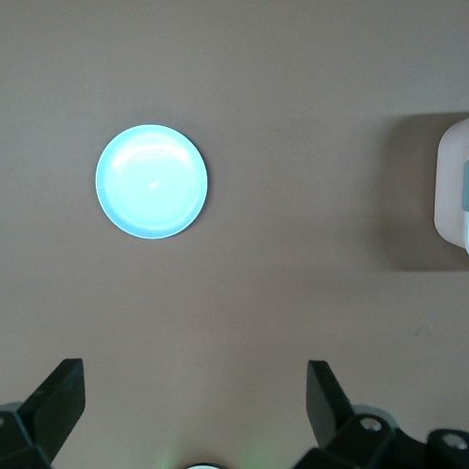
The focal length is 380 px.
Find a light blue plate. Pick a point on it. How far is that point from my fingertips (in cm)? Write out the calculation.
Where the fingertips would meet: at (195, 381), depth ≈ 16.4 cm
Light blue plate: at (151, 175), depth ≈ 63.0 cm
Forward = object depth - fingertip depth = 63.0 - 16.4 = 46.6 cm
Right of the fingertips ≈ -10.1 cm
Down from the fingertips ≈ -16.7 cm
Straight-line distance = √(forward² + right² + down²) = √(46.6² + (-10.1)² + (-16.7)²) = 50.5 cm
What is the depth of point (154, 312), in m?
0.674
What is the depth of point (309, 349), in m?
0.671
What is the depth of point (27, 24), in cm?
60.7
